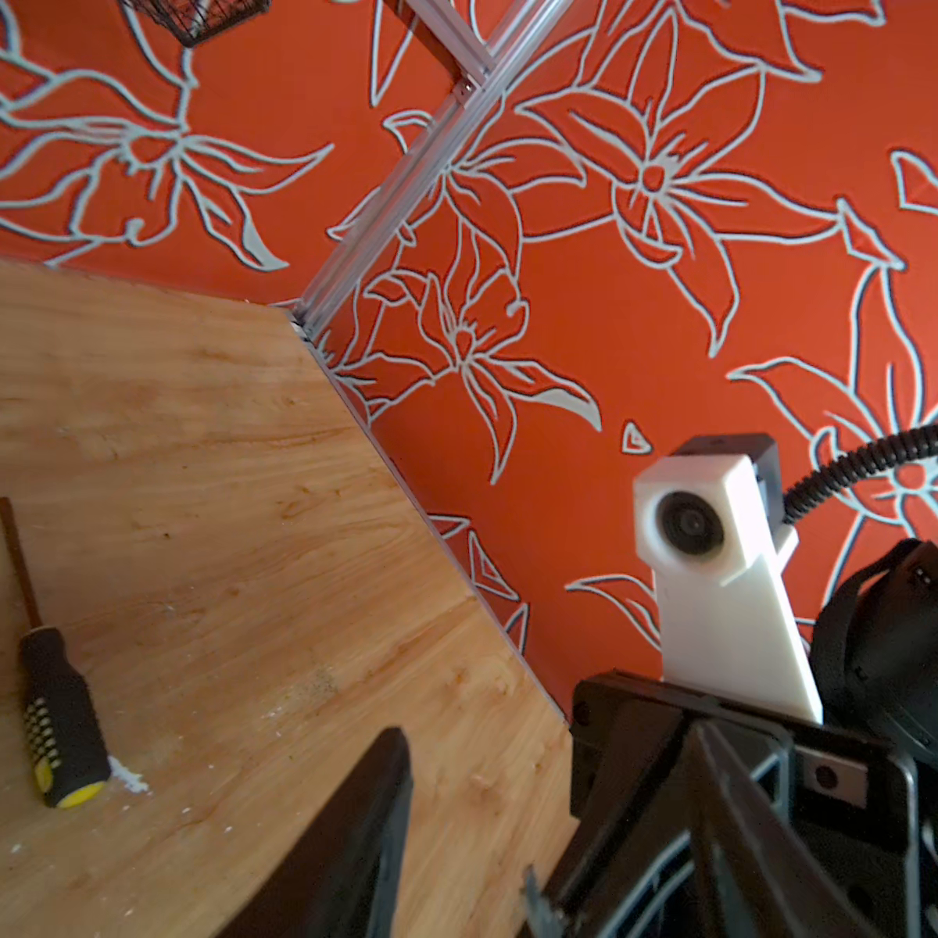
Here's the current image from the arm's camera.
estimated depth of the screwdriver at 70,757: 27 centimeters
lateral correction for the screwdriver at 70,757: left
Up/down (gripper camera) from the gripper axis to the screwdriver at 70,757: down
